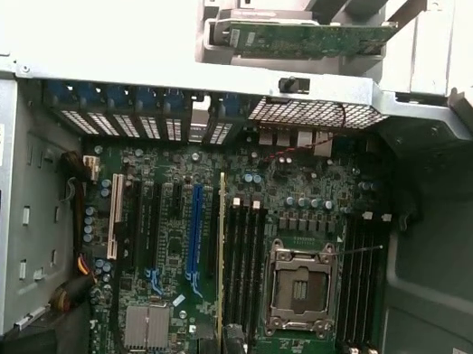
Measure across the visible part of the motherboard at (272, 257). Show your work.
Physical size ≈ 31.3 cm
Opposite edges: (83, 254), (384, 259)
Apparent size = √((384 − 83)² + (259 − 254)²) = 301 px
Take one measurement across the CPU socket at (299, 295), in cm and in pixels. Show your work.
Physical size ≈ 8.2 cm
Opposite edges: (297, 330), (303, 251)
Apparent size = √((303 − 297)² + (330 − 251)²) = 79 px
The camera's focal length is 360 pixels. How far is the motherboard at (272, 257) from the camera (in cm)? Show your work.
Distance from the camera = focal length × physical size ÷ apparent size = 360 × 31.3 ÷ 301 = 37.4 cm
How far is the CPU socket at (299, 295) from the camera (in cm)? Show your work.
Distance from the camera = focal length × physical size ÷ apparent size = 360 × 8.2 ÷ 79 = 37.4 cm
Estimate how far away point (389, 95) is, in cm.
23.7
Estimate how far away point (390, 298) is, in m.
0.367
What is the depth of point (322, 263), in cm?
37.1
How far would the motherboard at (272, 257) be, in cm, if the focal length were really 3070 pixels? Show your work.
Distance from the camera = focal length × physical size ÷ apparent size = 3070 × 31.3 ÷ 301 = 319.2 cm
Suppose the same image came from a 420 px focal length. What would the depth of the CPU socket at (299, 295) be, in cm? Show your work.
Distance from the camera = focal length × physical size ÷ apparent size = 420 × 8.2 ÷ 79 = 43.6 cm
